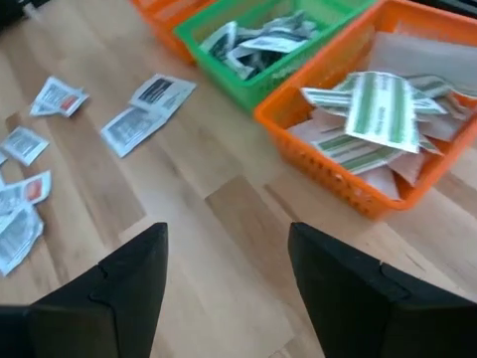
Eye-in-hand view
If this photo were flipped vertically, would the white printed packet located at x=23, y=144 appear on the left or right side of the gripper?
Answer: left
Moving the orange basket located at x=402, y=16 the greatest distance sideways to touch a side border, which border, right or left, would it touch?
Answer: left
